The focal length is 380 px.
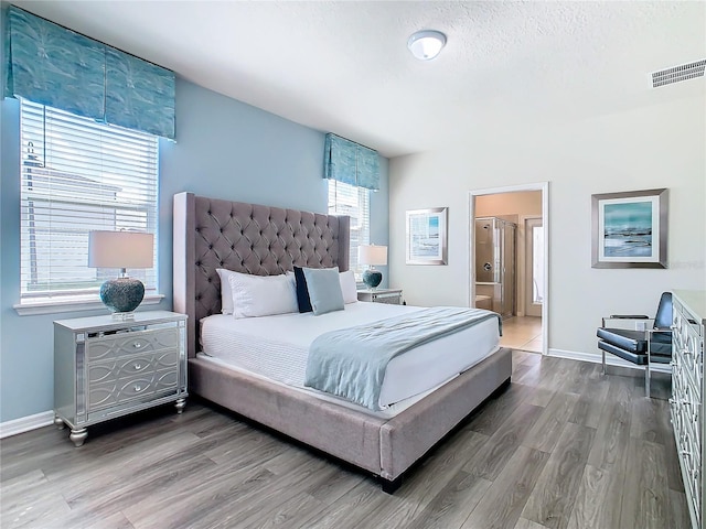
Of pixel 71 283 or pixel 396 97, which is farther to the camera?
pixel 396 97

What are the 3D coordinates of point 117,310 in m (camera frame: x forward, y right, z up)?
(2.54, -1.59, -0.31)

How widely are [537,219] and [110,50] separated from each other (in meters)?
7.19

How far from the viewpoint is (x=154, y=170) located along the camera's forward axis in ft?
10.2

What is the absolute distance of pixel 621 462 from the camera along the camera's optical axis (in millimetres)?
2137

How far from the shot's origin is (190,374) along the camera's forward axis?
2969 mm

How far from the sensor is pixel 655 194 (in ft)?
12.5

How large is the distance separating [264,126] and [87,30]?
1644 millimetres

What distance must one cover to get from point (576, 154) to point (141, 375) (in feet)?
15.6

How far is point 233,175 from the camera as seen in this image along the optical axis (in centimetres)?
365

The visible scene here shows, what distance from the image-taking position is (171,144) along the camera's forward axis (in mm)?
3152

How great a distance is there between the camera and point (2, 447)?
225 centimetres

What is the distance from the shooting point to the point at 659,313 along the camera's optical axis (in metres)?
3.58

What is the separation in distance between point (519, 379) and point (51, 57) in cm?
447

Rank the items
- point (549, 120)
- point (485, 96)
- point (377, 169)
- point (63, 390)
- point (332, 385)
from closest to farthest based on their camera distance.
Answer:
point (332, 385)
point (63, 390)
point (485, 96)
point (549, 120)
point (377, 169)

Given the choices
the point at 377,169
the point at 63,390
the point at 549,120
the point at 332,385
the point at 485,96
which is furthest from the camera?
the point at 377,169

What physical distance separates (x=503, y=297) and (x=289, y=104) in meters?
5.35

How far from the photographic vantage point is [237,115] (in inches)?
144

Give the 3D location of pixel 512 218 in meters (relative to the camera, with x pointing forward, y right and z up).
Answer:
(7.65, 3.25, 0.93)

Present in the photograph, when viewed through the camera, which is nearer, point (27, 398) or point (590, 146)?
point (27, 398)

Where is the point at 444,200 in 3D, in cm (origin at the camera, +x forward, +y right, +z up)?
(530, 129, 91)

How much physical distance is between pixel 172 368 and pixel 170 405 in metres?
0.38

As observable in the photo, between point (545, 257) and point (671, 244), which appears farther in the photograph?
point (545, 257)
